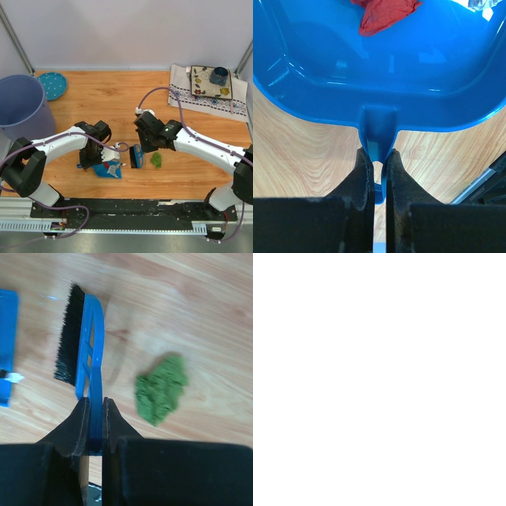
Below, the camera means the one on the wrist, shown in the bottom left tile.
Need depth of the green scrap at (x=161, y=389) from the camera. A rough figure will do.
Roughly 0.23 m.
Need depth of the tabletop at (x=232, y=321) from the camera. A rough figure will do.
Roughly 0.22 m.
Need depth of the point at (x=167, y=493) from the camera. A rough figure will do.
Roughly 0.03 m.
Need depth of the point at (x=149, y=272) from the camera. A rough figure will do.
Roughly 0.21 m.
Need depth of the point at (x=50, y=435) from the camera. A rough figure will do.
Roughly 0.08 m.
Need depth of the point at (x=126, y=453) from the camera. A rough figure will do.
Roughly 0.03 m.
